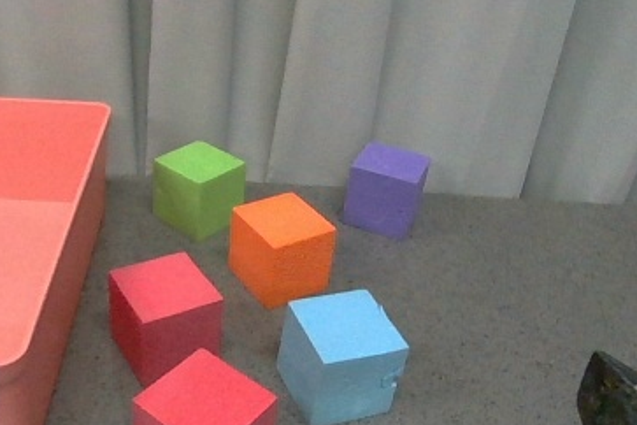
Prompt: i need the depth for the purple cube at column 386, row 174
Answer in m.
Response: Around 0.628 m.

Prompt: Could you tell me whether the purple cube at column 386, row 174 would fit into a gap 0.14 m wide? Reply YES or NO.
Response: YES.

